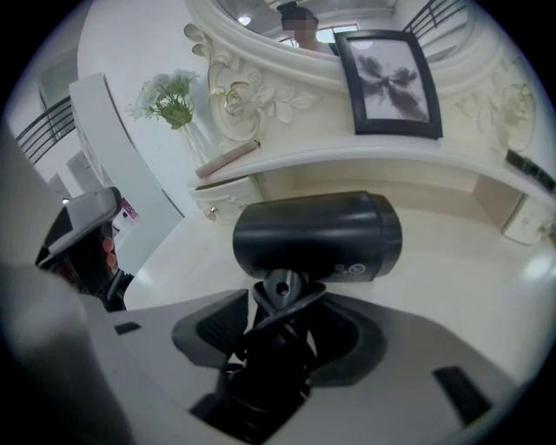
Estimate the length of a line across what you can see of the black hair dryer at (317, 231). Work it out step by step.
Real size ≈ 6.5 cm
Edge pixels: (317, 195), (317, 281)
Size in the image = 281 - 195 = 86 px
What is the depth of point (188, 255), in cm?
19.8
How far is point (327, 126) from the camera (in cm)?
17.6
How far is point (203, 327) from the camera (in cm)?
5.1
